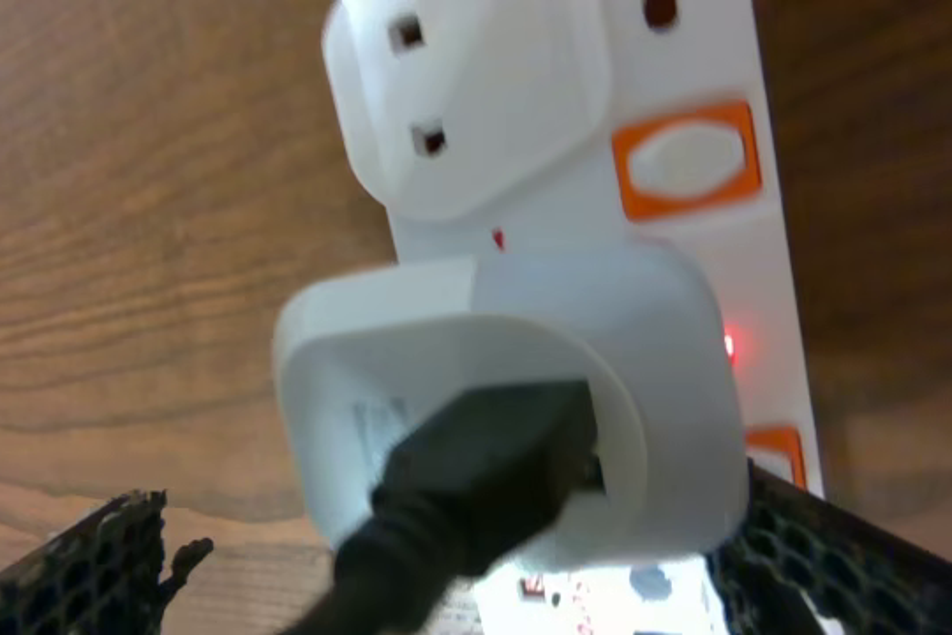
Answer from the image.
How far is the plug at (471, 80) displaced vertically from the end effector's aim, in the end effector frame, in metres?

In gripper coordinates, the vertical delta from the gripper's pointing axis to the plug at (471, 80) is 0.067 m up.

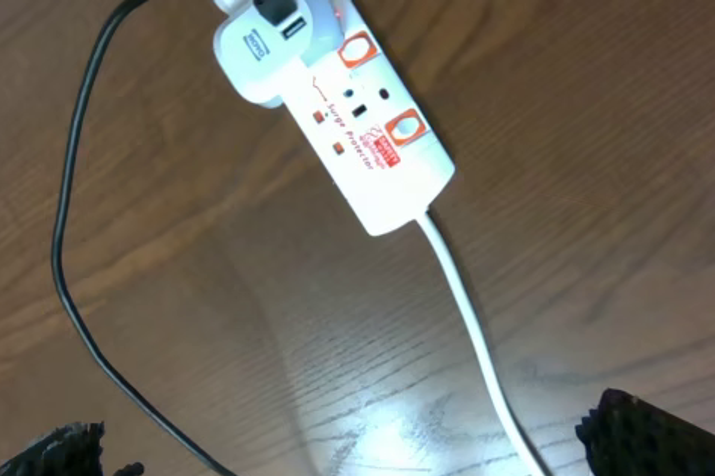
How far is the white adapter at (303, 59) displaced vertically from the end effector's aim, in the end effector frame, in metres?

In gripper coordinates, the vertical delta from the gripper's pointing axis to the white adapter at (303, 59) is 0.065 m up.

